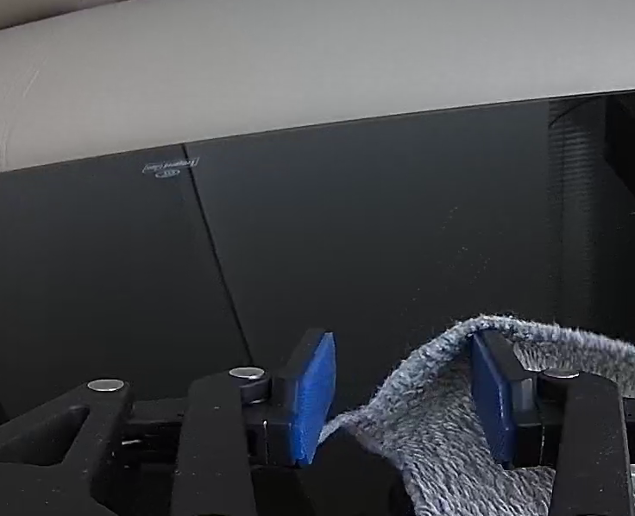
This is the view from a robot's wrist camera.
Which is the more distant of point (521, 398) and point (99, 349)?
point (99, 349)
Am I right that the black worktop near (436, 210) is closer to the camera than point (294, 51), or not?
yes
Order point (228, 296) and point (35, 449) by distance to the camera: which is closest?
point (35, 449)
